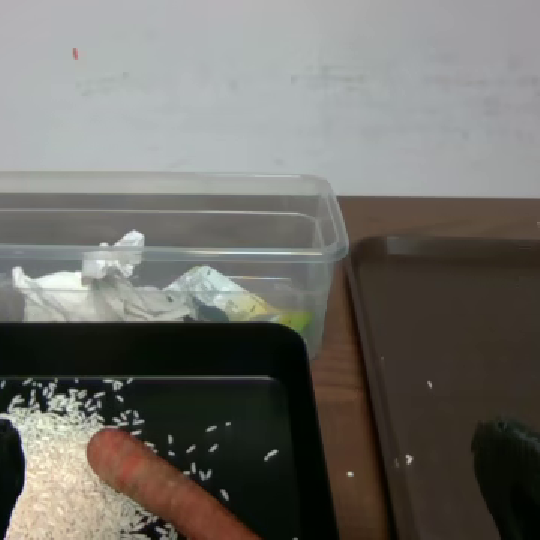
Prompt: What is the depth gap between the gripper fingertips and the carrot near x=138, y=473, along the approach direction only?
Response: 10.4 cm.

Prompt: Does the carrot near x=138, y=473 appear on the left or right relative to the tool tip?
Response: Left.

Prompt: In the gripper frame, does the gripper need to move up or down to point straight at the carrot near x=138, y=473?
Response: Down.

